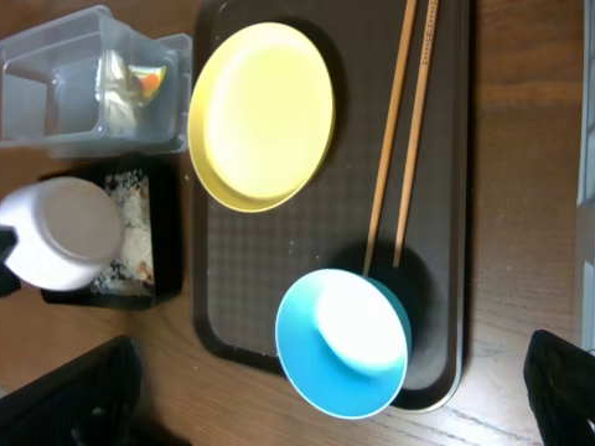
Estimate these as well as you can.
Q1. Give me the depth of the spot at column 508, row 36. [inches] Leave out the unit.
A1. 11.2

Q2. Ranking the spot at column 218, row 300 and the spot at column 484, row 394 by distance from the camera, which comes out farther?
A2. spot at column 218, row 300

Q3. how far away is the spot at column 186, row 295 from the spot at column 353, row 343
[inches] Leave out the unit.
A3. 8.8

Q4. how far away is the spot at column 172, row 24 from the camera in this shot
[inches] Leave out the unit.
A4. 19.4

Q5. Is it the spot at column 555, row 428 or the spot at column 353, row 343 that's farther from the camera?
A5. spot at column 353, row 343

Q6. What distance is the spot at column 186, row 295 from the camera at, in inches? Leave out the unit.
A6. 19.2

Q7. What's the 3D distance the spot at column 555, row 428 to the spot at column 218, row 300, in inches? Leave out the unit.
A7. 15.9

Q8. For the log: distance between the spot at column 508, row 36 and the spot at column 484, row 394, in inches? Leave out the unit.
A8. 10.6

